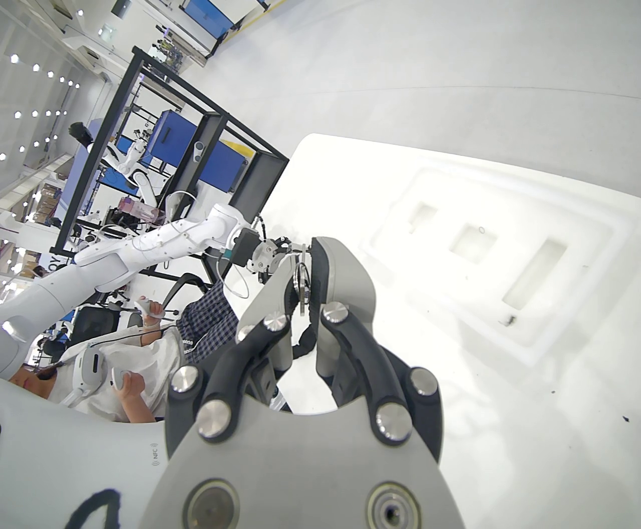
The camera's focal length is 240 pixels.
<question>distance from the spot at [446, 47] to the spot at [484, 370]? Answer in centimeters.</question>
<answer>174.4</answer>
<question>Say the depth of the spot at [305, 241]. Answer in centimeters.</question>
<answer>62.4</answer>
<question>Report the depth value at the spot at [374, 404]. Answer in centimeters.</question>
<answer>6.1</answer>
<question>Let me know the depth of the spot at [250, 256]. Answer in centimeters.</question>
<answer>45.3</answer>
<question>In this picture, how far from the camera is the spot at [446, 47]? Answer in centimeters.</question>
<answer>129.1</answer>
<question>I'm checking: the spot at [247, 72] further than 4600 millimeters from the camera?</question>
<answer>Nope</answer>
